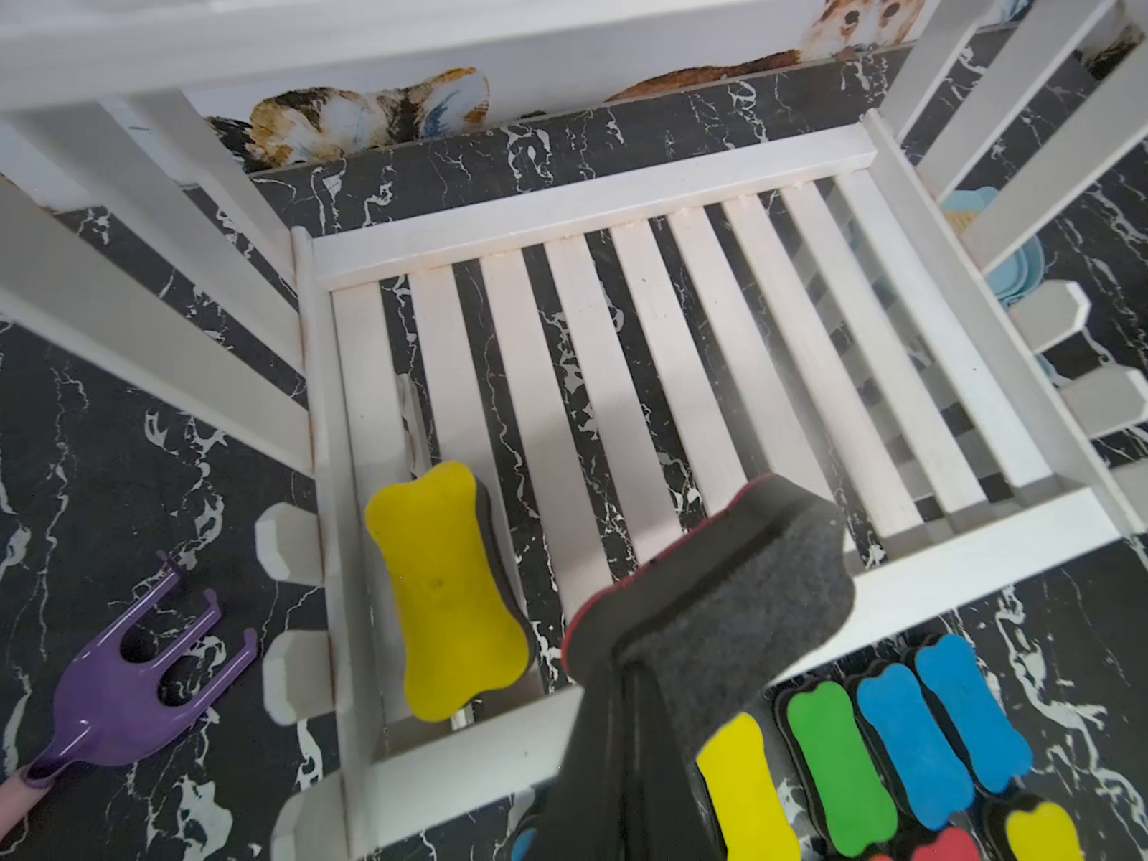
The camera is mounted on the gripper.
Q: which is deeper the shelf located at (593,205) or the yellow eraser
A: shelf
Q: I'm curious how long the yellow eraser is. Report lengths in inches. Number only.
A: 2.6
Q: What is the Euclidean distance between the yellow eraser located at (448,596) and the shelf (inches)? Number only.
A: 6.4
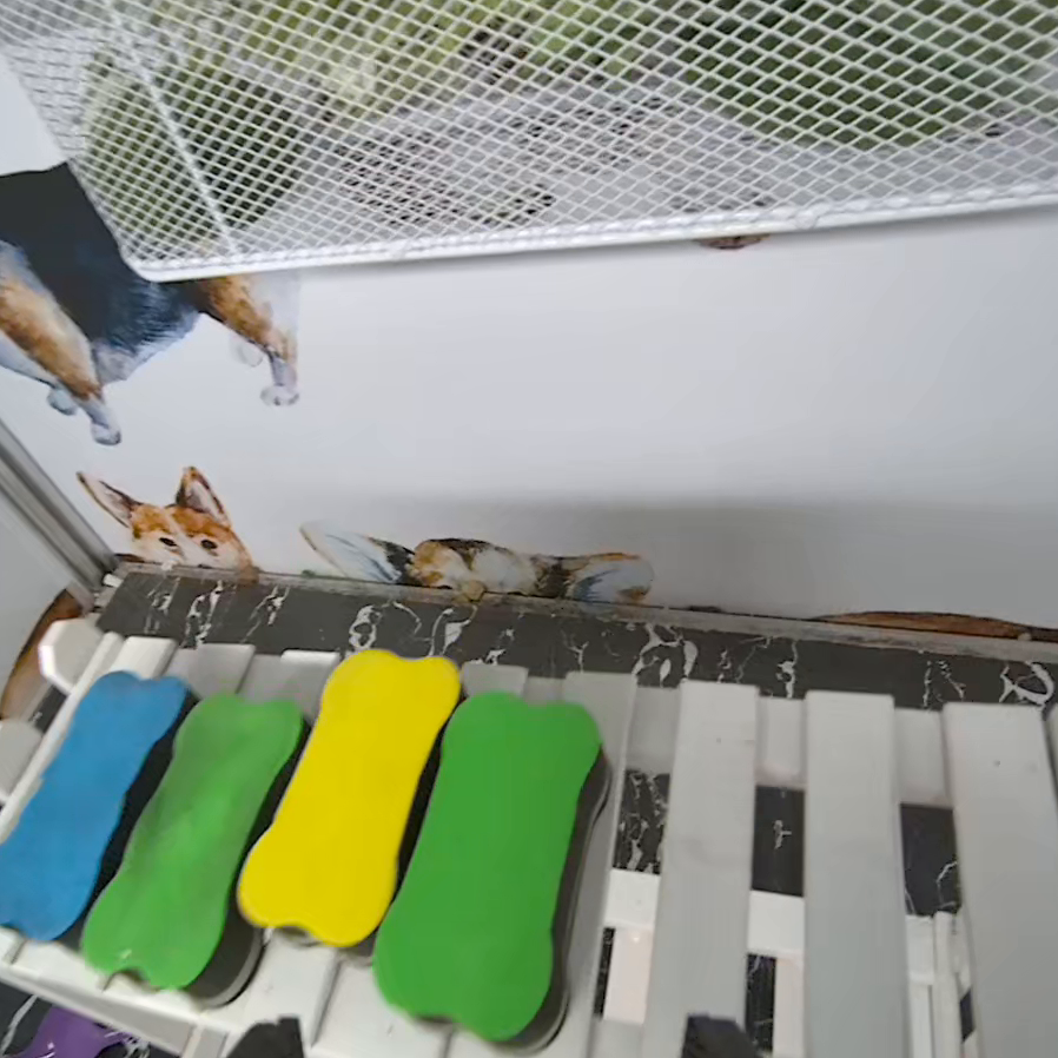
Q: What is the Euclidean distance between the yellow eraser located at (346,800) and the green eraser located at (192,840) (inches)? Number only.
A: 1.6
